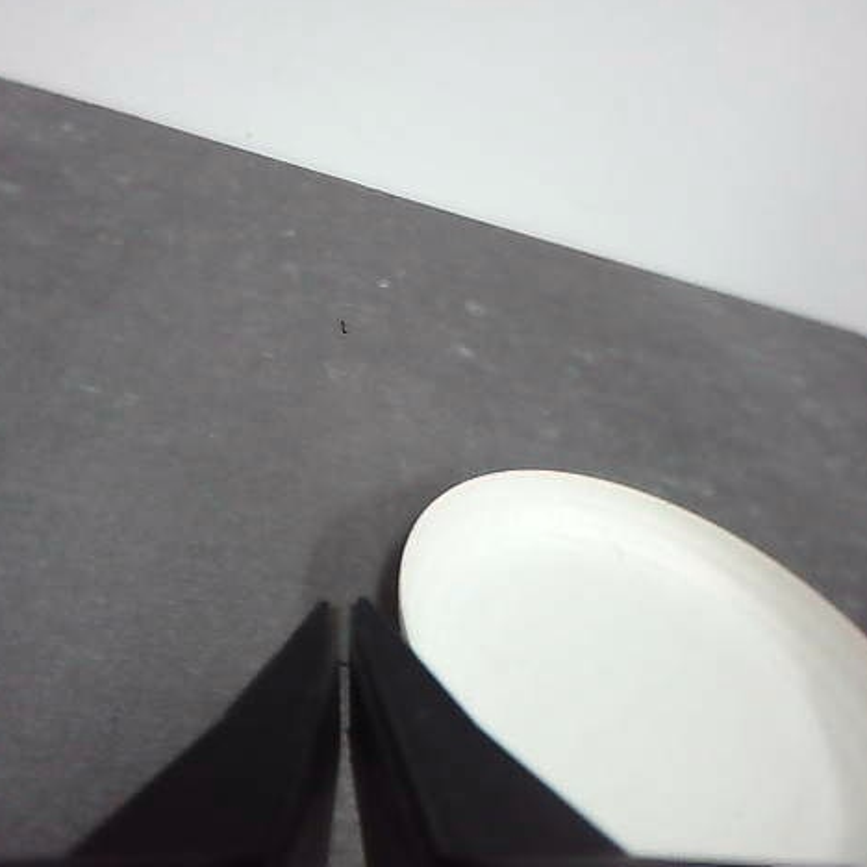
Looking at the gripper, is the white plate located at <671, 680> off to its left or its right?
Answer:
Right
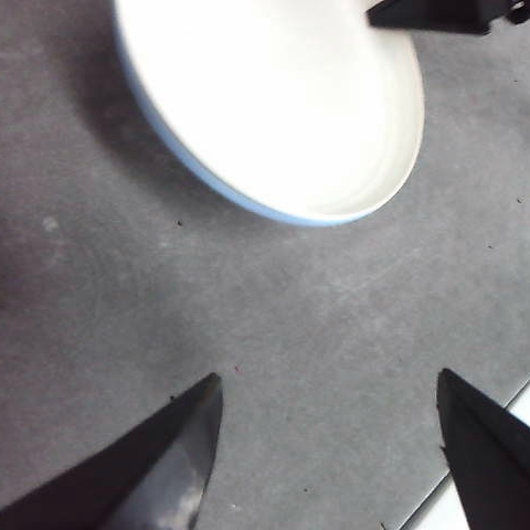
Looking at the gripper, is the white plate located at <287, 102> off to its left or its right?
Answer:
Left
